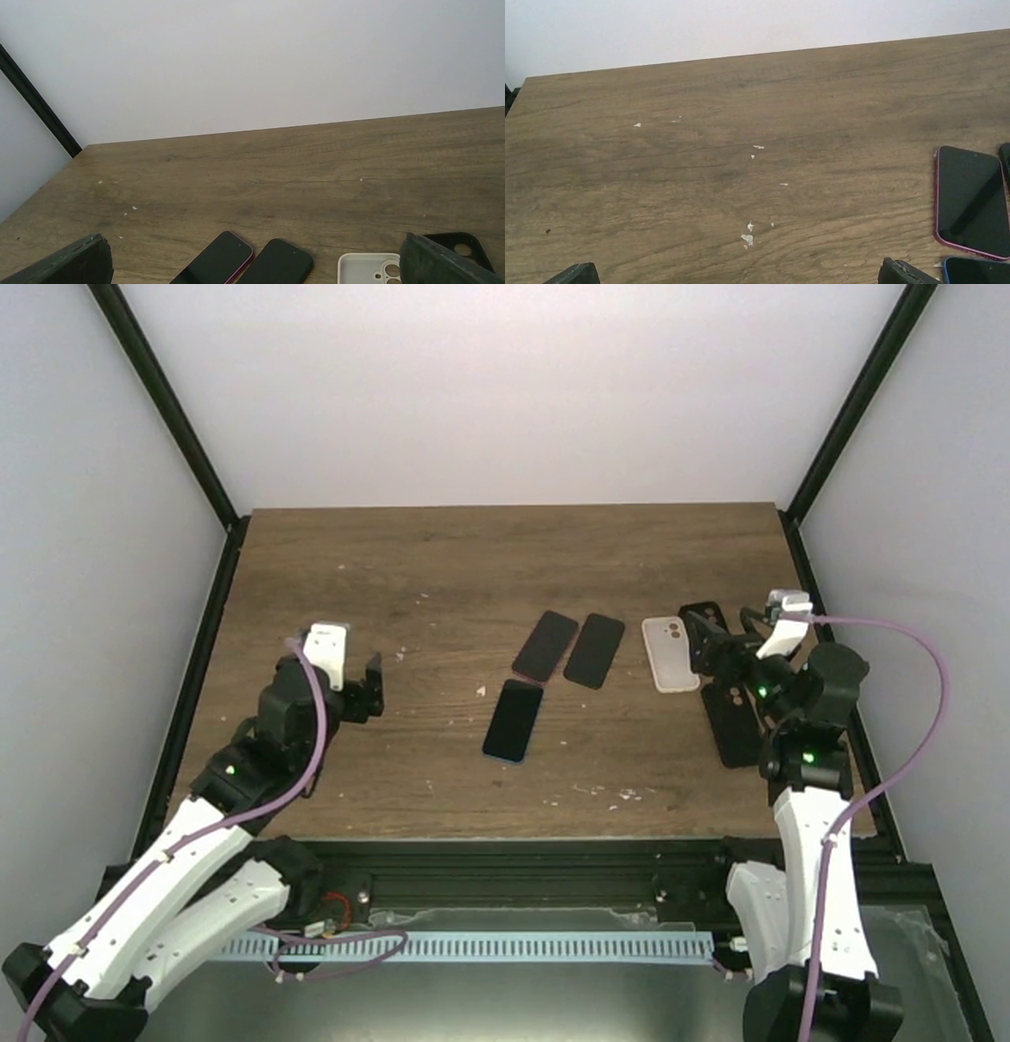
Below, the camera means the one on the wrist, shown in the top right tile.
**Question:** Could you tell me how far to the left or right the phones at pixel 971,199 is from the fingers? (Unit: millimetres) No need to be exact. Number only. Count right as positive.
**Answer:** 266

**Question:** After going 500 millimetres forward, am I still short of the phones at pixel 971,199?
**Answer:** no

